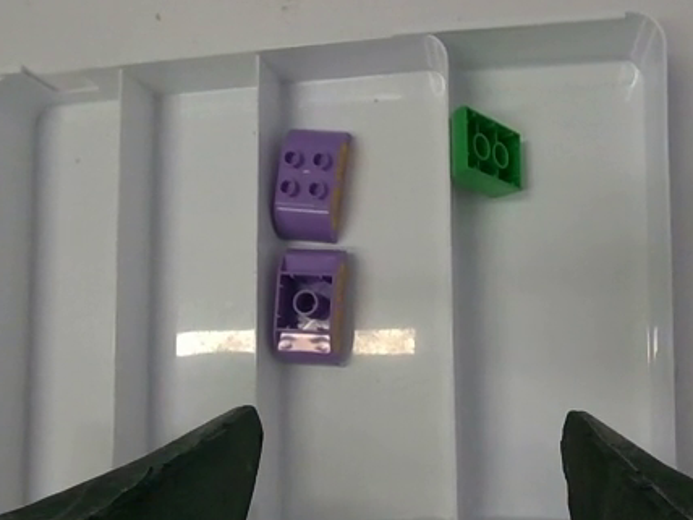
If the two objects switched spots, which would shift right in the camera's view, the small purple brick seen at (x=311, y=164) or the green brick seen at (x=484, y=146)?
The small purple brick.
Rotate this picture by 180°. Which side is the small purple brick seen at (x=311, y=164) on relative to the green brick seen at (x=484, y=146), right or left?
Right.
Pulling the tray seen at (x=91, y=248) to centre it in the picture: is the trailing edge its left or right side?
Left.
